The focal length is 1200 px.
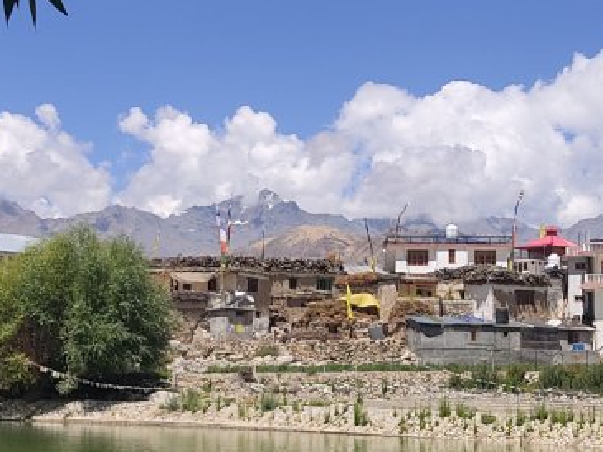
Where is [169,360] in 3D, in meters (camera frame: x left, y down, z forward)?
(8.54, 8.69, 76.66)

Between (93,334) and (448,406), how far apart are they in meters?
21.9

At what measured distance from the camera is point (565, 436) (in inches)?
2132

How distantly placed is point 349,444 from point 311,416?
8643 mm

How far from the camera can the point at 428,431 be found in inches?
2300

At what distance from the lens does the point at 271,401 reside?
217 ft

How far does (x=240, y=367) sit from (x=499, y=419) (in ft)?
81.1

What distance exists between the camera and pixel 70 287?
7157 cm

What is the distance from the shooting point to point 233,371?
77614 mm

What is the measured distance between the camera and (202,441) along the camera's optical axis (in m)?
57.1

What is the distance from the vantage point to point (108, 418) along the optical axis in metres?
68.9

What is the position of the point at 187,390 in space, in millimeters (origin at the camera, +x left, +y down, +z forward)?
(6853, 9864, 71319)

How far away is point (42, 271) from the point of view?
7215cm

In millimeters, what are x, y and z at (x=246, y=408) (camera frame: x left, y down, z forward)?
(3047, 10132, 66078)

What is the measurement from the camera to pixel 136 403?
70314mm
